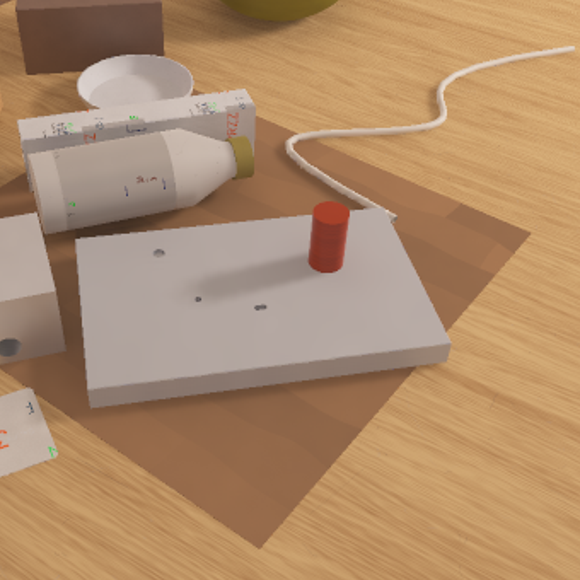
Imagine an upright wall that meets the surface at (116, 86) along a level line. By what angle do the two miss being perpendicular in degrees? 2 deg
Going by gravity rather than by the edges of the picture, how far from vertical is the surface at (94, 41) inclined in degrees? 0 deg
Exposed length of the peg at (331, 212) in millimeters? 40 millimeters
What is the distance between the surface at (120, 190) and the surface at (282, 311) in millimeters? 142 millimeters
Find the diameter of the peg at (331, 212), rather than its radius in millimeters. 23 millimeters
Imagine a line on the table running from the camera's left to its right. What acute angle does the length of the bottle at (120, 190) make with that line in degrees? 22 deg
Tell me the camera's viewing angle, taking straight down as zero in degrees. 48 deg
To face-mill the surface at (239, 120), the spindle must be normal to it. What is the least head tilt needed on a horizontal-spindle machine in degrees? 0 deg
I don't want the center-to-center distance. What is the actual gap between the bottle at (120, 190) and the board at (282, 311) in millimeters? 14 millimeters
